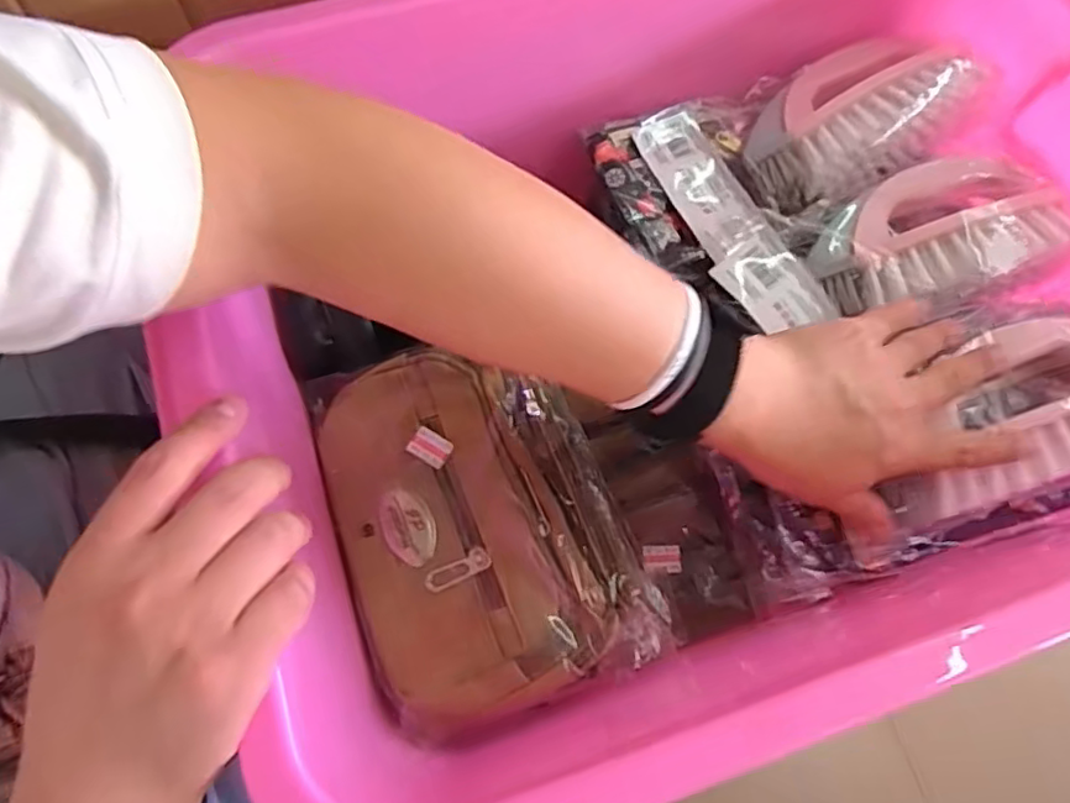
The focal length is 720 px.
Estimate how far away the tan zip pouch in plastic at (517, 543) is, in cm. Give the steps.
Edges: (409, 351), (542, 704)
Real size ≈ 21.7 cm
Size in the image = √((542 − 409)² + (704 − 351)²) = 377 px
Depth = focal length × real size / size in the image = 720 × 21.7 / 377 = 41.4 cm
